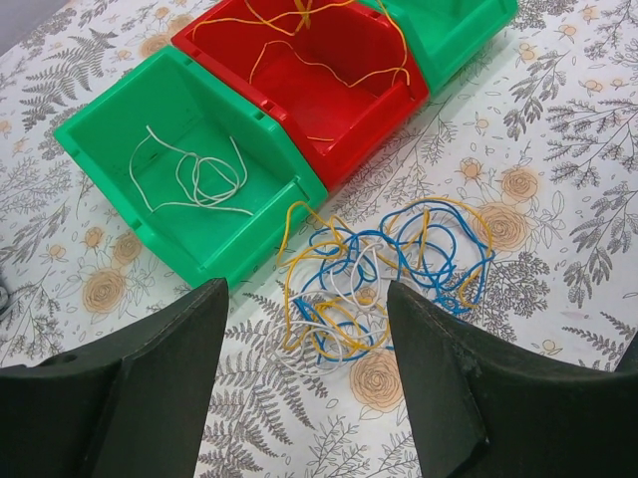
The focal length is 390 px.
Does this frame include the green bin? Return JSON. Answer: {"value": true}
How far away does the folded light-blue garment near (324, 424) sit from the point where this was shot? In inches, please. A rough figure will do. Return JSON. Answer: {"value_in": null}
